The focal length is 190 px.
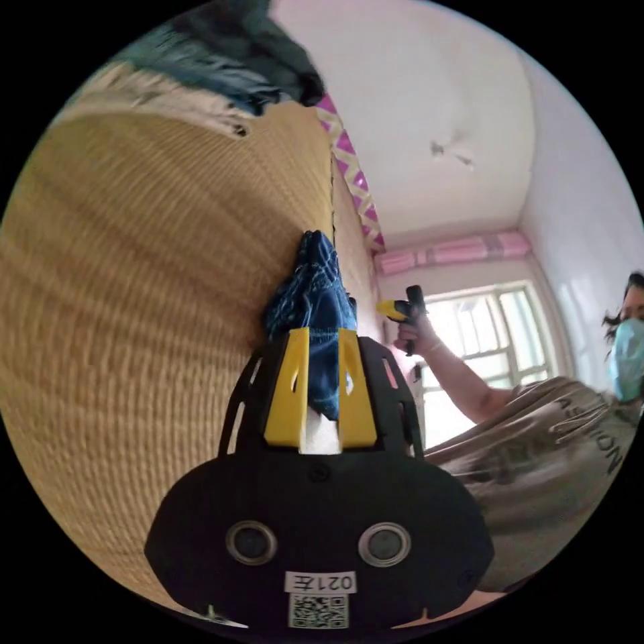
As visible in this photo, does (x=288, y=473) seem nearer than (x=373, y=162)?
Yes

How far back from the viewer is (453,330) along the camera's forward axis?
1.766 m

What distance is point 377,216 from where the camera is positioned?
170.5cm

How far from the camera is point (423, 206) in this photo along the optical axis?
152.1 cm

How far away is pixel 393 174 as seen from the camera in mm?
1259

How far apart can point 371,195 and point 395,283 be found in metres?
0.981

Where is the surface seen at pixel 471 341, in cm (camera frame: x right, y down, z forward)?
(159.6, 14.8, 165.6)

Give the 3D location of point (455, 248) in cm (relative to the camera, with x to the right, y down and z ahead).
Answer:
(145.8, -86.5, 167.1)

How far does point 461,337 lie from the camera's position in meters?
1.710

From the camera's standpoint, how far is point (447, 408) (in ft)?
5.227

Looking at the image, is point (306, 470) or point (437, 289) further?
point (437, 289)

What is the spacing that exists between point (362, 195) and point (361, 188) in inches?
3.19

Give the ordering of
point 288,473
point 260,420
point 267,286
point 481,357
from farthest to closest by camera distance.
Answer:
point 481,357 → point 267,286 → point 260,420 → point 288,473

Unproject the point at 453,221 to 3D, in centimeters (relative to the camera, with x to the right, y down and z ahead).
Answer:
(142.8, -116.1, 157.9)

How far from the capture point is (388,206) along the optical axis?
5.191 feet

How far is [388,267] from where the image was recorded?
200.7 centimetres

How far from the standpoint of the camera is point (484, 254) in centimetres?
153.7

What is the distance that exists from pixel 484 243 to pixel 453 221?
42.5cm

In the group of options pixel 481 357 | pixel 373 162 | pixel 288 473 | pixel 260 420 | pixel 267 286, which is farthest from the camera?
pixel 481 357

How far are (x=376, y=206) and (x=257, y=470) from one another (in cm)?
205.7

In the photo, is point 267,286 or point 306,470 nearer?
point 306,470

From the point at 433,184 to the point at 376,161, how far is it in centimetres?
58.9

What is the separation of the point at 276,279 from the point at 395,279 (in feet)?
6.818
